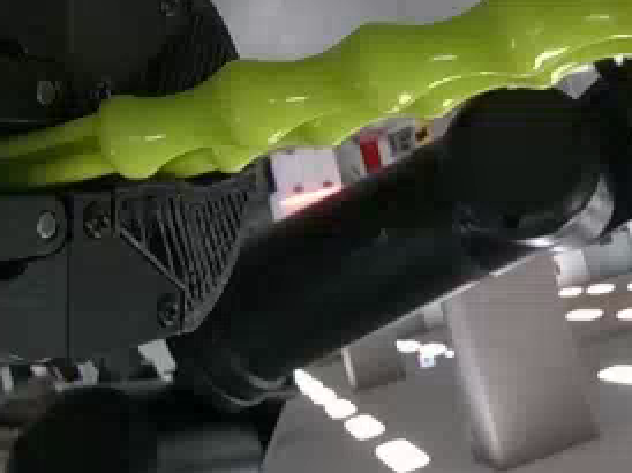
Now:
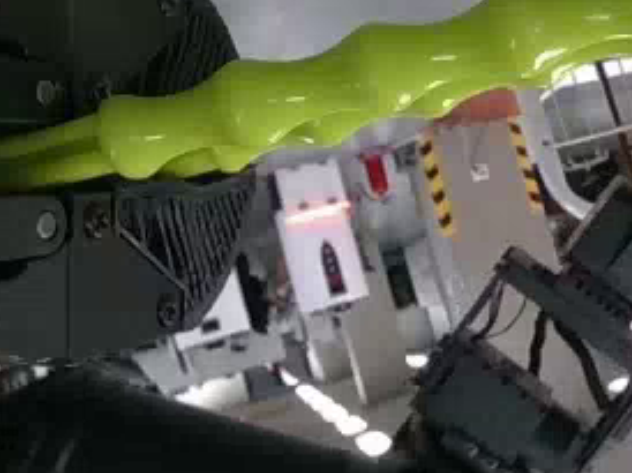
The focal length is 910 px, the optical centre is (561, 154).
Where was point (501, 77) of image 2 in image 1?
moved
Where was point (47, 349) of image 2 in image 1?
on the gripper
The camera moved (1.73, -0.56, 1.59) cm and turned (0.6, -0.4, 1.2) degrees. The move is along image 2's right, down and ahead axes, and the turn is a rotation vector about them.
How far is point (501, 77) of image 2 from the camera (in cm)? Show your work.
Match in image 1: it moved, so can't triangulate
Depth ~ 14.2 cm
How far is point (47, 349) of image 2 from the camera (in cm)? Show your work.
Match in image 1: it moves with the camera, so can't triangulate
Depth ~ 13.9 cm
